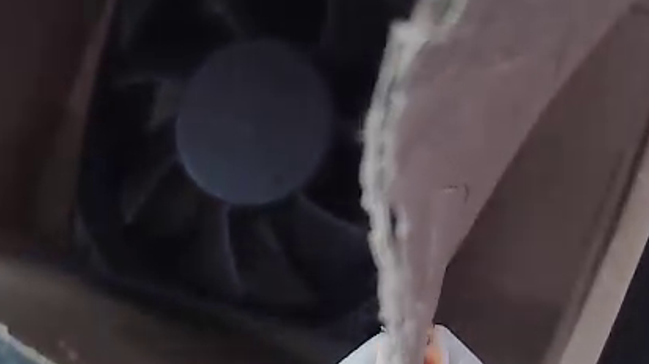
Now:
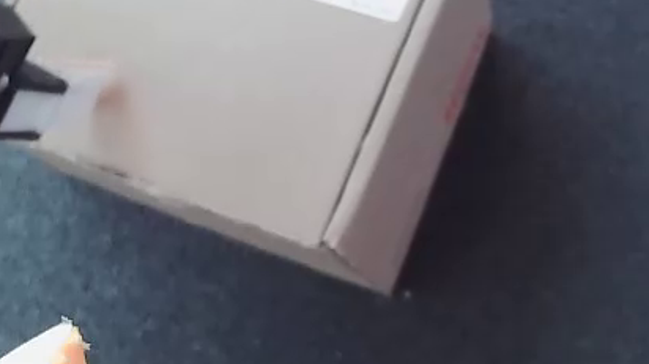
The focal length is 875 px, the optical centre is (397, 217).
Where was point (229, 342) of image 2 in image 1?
out of view
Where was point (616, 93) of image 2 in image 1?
out of view
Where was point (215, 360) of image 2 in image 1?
out of view
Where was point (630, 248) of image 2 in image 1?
out of view
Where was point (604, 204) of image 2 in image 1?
out of view
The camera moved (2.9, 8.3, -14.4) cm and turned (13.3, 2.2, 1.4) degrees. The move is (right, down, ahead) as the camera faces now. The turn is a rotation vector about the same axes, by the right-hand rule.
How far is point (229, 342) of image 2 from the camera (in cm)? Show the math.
In image 1: out of view, so can't triangulate
Depth ~ 35.2 cm
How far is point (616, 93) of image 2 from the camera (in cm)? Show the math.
In image 1: out of view, so can't triangulate
Depth ~ 35.6 cm
